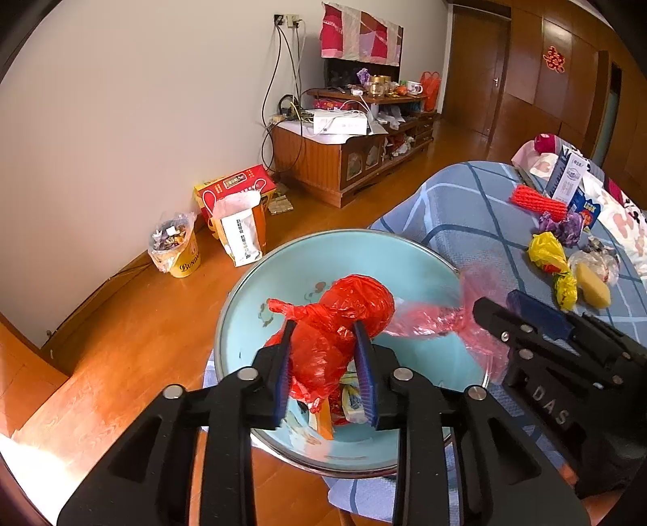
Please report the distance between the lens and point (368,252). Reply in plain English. Looks like 26.1 cm.
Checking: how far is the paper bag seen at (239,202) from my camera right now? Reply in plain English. 92.7 cm.
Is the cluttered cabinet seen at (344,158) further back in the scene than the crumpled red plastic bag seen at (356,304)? Yes.
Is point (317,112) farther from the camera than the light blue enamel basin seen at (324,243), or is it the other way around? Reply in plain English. point (317,112)
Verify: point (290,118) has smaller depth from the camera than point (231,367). No.
